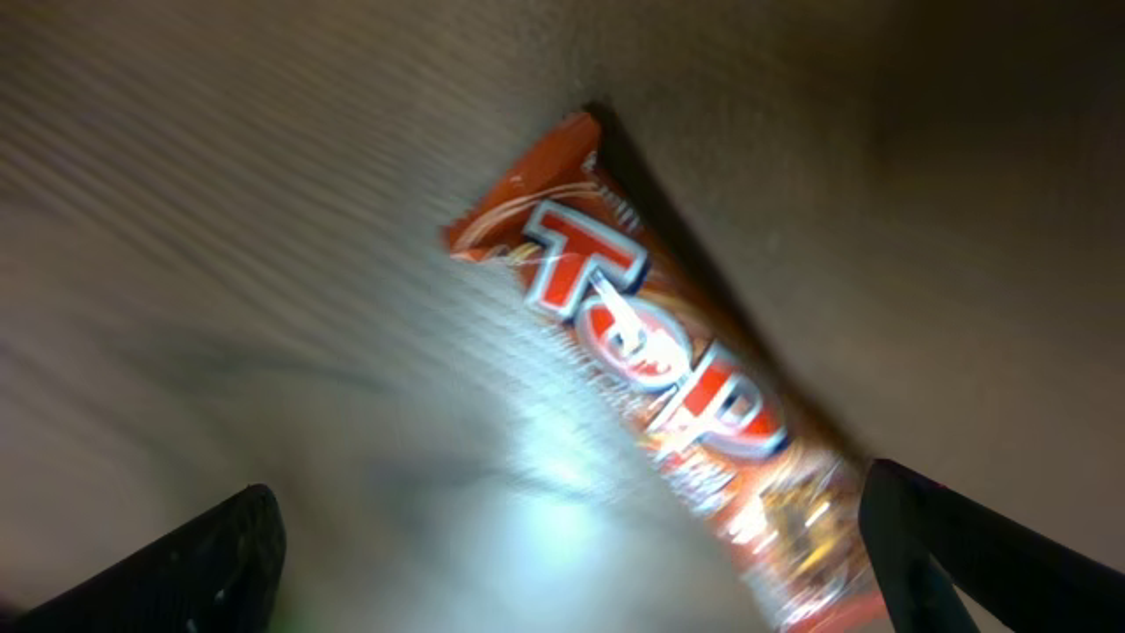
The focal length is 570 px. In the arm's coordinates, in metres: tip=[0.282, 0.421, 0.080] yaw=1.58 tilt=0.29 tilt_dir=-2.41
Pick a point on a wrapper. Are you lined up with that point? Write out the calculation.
Wrapper: at (760, 477)
Where the gripper would land: (610, 374)
Error right in the picture ≈ 0.044 m
Error up in the picture ≈ -0.026 m
Picture right, in the arm's axes = (cos(yaw), sin(yaw)) = (cos(1.58), sin(1.58)) = (-0.009, 1.000)
Picture up, in the arm's axes = (-sin(yaw), cos(yaw)) = (-1.000, -0.009)
Move = error right * picture right + error up * picture up = 0.044 * (-0.009, 1.000) + (-0.026) * (-1.000, -0.009) = (0.026, 0.044) m
Goal = tip + move = (0.282, 0.421) + (0.026, 0.044) = (0.308, 0.465) m
Distance to move = sqrt(0.026^2 + 0.044^2) = 0.051 m
Lined up (within 0.02 m)? 0.051 >= 0.02, so no
